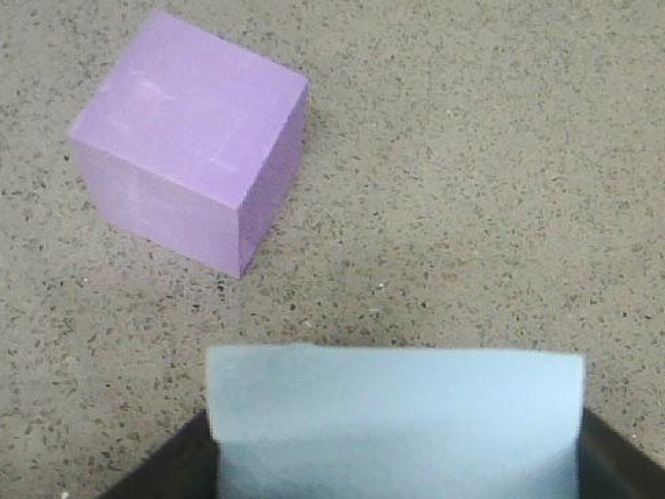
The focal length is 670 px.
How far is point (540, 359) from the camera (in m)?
0.105
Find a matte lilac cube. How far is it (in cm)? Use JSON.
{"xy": [187, 139], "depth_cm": 22.1}
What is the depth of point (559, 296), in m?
0.298
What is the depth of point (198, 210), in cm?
22.7
